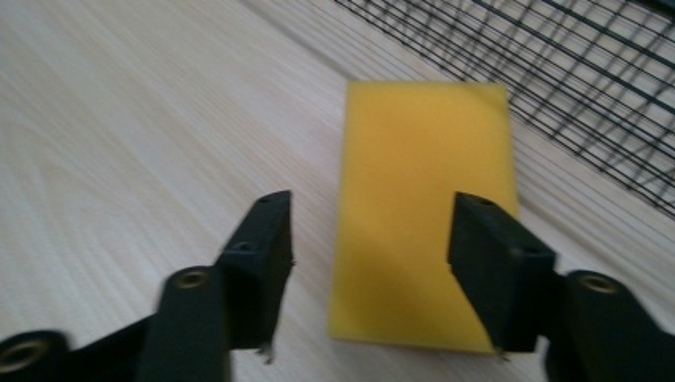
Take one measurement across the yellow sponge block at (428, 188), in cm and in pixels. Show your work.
True size ≈ 11.1 cm
Opposite edges: (416, 345), (437, 83)
Apparent size = √((437 − 416)² + (345 − 83)²) = 263 px
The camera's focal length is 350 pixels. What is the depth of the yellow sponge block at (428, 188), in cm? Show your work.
Depth = focal length × true size ÷ apparent size = 350 × 11.1 ÷ 263 = 14.8 cm
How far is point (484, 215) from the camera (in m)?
0.08
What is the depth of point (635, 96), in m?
0.17
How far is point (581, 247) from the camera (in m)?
0.15
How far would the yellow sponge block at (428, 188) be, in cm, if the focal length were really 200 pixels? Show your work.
Depth = focal length × true size ÷ apparent size = 200 × 11.1 ÷ 263 = 8.4 cm
